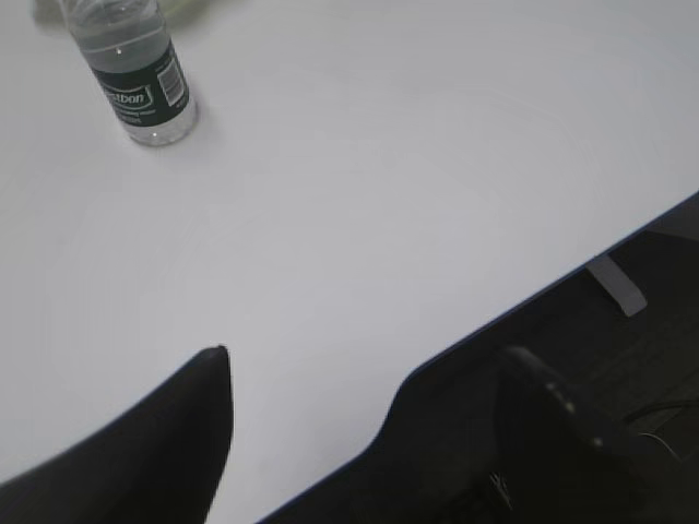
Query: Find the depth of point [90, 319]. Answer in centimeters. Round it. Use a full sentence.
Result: From the lens, point [90, 319] is about 35 centimeters away.
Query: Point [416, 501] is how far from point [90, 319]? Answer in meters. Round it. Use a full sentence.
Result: A string stretched from point [90, 319] to point [416, 501] would measure 0.81 meters.
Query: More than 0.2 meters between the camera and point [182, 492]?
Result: Nope
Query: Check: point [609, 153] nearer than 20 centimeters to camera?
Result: Nope
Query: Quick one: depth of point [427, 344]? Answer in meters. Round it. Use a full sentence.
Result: The z-distance from the camera to point [427, 344] is 0.34 meters.
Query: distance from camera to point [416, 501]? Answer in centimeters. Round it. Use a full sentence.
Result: Measured from the camera, point [416, 501] is 98 centimeters away.
